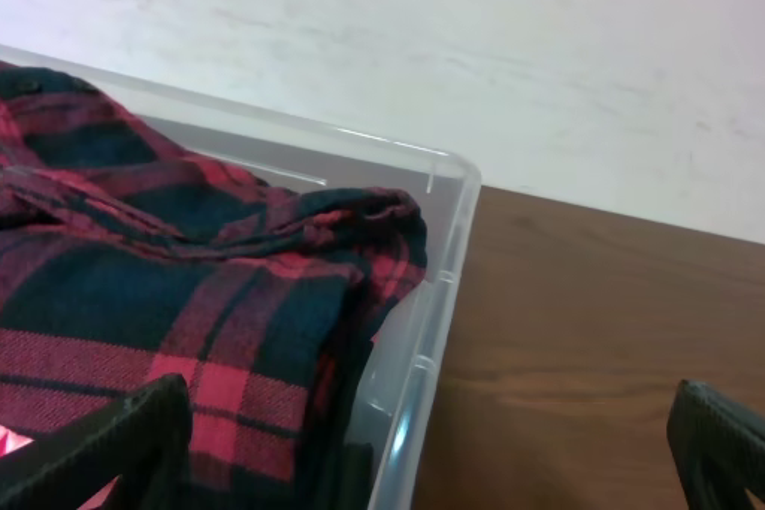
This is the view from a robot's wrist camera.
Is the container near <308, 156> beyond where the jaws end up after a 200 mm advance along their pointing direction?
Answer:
Yes.
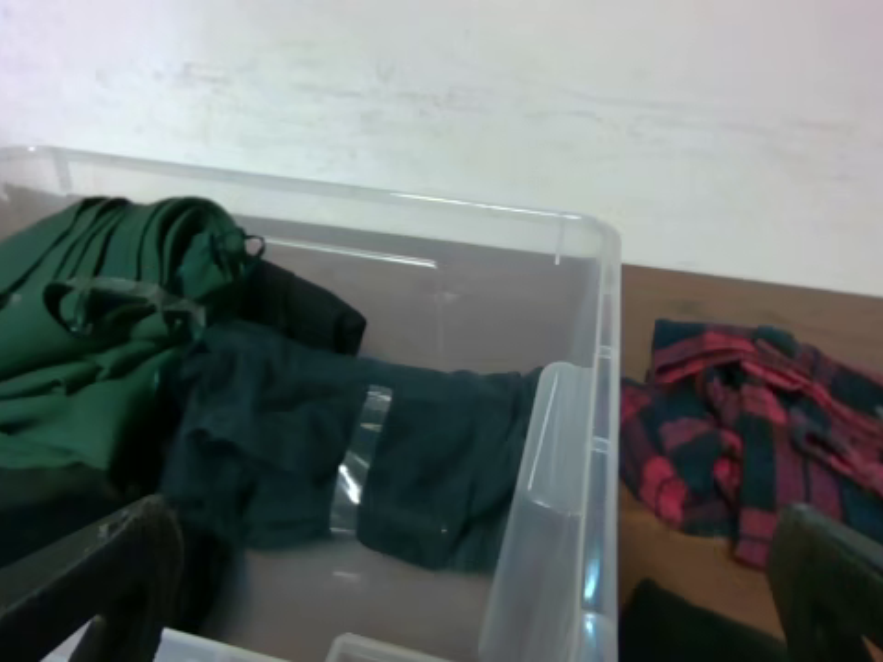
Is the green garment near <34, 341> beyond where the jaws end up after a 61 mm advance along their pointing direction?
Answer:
Yes.
